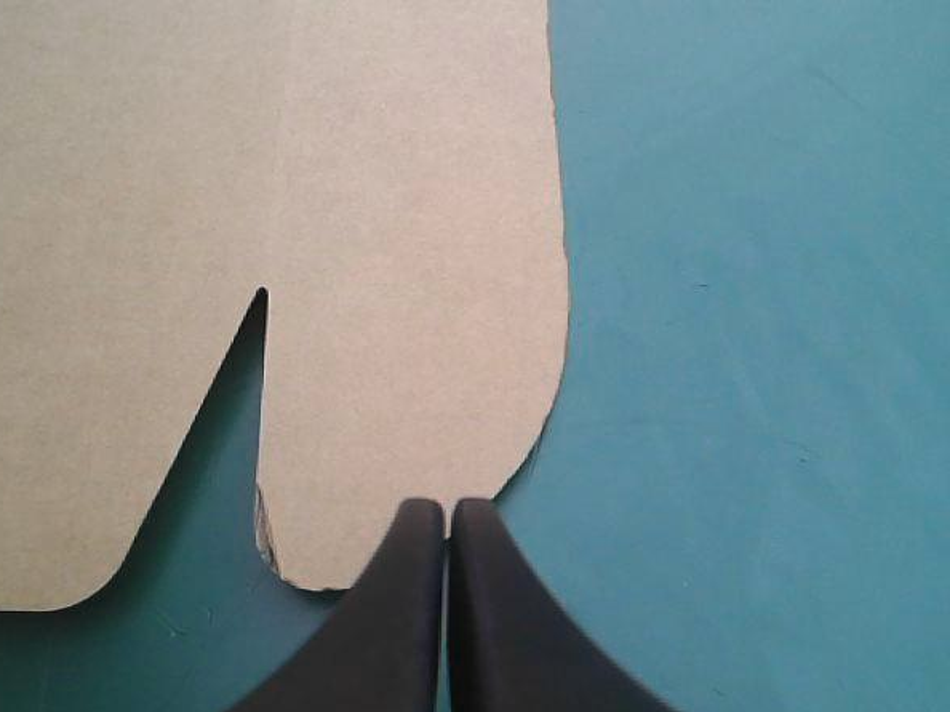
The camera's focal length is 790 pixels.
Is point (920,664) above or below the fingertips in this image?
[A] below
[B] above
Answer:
A
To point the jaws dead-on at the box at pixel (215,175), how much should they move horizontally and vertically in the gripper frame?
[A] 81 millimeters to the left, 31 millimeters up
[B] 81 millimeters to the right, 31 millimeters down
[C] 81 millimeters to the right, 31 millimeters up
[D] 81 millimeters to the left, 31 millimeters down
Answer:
A
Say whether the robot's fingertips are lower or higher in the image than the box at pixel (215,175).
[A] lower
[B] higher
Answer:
A
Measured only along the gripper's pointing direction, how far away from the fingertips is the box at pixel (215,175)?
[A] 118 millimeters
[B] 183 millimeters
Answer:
B
